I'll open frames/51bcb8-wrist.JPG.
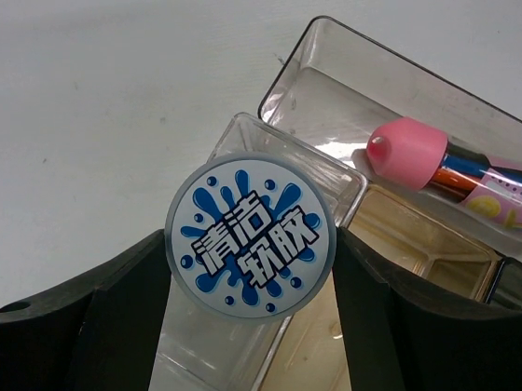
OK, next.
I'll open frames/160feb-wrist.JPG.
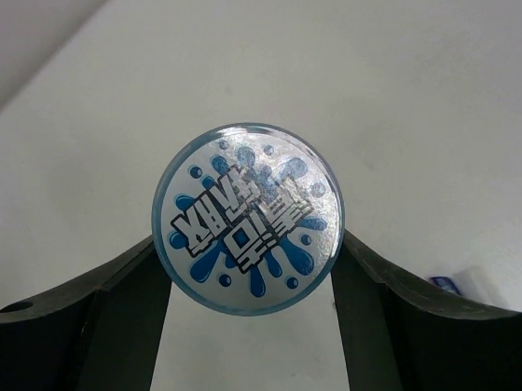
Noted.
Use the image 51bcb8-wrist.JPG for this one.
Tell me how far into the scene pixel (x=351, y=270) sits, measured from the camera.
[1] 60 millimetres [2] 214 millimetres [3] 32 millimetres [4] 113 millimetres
[4]
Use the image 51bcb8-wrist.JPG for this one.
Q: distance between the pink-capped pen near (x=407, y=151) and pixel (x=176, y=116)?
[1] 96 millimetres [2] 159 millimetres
[2]
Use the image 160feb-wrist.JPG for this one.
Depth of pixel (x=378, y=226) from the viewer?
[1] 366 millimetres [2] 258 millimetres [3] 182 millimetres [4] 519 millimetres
[2]
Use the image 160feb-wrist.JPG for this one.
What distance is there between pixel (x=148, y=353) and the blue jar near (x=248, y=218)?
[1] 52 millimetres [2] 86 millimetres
[1]
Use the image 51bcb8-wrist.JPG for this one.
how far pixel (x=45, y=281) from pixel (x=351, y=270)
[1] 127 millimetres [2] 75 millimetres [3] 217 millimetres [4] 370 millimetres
[3]
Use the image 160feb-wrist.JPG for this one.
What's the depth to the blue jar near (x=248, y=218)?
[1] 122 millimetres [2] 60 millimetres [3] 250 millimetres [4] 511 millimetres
[1]
